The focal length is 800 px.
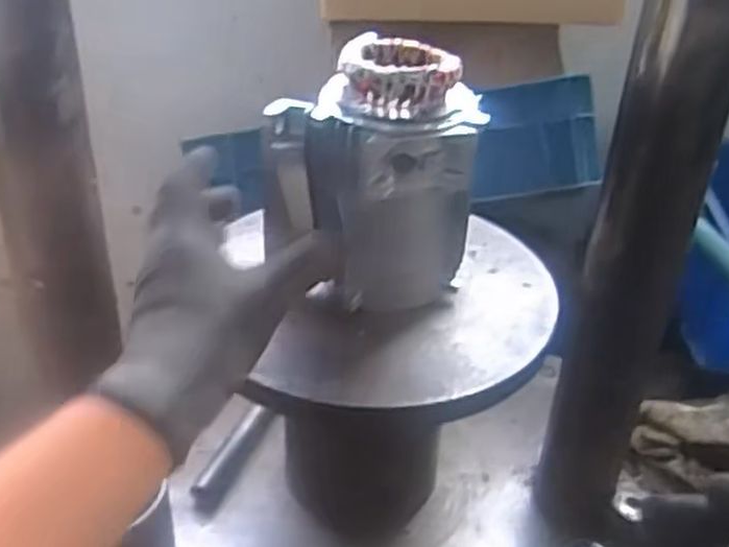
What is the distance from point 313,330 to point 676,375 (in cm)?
59.9

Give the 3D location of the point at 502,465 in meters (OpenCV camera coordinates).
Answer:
(0.119, 0.165, 0.695)

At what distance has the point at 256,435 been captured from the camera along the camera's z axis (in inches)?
27.50

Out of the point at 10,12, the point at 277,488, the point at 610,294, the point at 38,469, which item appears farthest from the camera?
the point at 277,488

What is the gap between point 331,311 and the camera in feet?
1.753

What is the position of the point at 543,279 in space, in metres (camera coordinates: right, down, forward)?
(0.130, 0.004, 0.584)

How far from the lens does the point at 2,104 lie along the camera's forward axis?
463 mm

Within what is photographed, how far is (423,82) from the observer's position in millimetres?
467

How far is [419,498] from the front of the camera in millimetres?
656

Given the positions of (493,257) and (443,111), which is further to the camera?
(493,257)

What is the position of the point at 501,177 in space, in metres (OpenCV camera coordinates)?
(0.145, -0.101, 0.853)

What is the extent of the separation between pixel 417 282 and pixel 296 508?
23.0 cm

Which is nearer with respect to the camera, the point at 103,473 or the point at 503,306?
the point at 103,473

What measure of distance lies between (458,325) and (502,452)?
21.7 cm

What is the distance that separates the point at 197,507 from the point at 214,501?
0.014 meters

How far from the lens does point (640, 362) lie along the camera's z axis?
568mm

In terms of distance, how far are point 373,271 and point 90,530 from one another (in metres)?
0.247

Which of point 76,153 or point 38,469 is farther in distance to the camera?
point 76,153

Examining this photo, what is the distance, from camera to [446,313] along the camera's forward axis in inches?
21.62

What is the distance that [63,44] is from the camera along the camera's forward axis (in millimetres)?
459

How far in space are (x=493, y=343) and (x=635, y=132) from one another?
158 mm

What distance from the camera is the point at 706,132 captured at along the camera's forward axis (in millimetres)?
489

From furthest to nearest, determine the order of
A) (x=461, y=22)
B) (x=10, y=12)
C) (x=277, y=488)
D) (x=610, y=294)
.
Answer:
(x=461, y=22) > (x=277, y=488) > (x=610, y=294) > (x=10, y=12)
